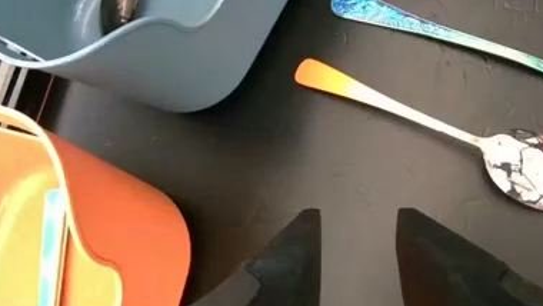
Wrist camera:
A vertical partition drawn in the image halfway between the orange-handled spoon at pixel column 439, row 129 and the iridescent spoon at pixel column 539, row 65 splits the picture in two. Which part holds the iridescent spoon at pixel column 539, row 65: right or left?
right
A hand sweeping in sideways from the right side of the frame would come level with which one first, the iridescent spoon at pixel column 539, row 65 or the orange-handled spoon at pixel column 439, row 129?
the iridescent spoon
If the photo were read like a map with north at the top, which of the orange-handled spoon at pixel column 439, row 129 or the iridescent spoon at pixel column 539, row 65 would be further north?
the iridescent spoon
